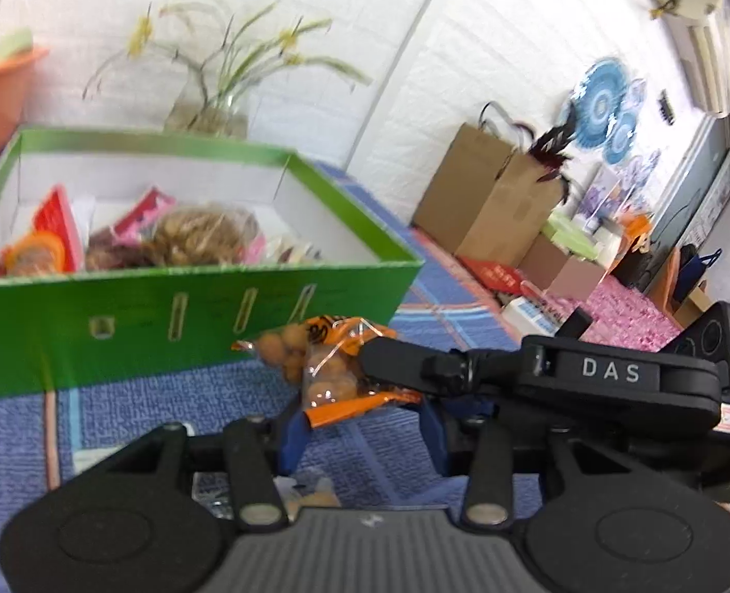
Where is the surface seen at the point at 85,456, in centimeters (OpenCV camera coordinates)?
(-12.5, 6.9, 12.7)

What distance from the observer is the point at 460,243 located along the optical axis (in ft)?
2.419

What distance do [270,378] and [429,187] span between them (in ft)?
2.214

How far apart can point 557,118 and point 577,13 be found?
0.302 m

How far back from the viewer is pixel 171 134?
0.936 ft

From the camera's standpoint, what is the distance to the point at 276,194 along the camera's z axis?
1.297ft

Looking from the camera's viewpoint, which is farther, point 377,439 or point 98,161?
point 98,161

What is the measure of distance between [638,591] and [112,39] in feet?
2.072

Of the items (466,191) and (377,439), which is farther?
(466,191)

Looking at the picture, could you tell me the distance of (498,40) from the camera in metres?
0.619

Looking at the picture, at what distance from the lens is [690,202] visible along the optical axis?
69.80 inches

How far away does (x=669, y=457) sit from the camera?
0.355ft

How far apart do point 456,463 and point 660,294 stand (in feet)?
8.965

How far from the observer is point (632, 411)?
102 millimetres

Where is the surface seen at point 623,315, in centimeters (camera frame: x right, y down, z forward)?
(90.9, 6.1, 114.0)

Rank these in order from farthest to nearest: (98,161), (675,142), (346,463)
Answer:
(675,142) → (98,161) → (346,463)

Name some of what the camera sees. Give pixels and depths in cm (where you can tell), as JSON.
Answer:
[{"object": "green cardboard box", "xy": [173, 321], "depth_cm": 16.5}, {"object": "clear packet", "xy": [307, 497]}]

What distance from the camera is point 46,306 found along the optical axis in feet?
0.380
